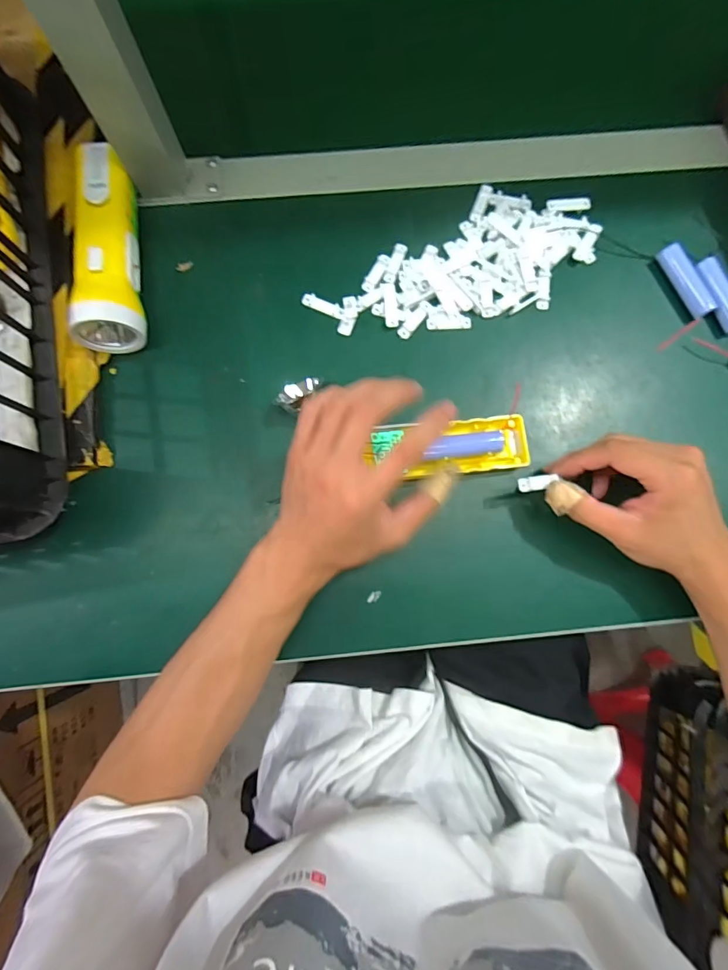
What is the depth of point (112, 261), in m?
0.35
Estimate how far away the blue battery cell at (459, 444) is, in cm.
36.9
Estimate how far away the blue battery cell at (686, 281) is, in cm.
40.1
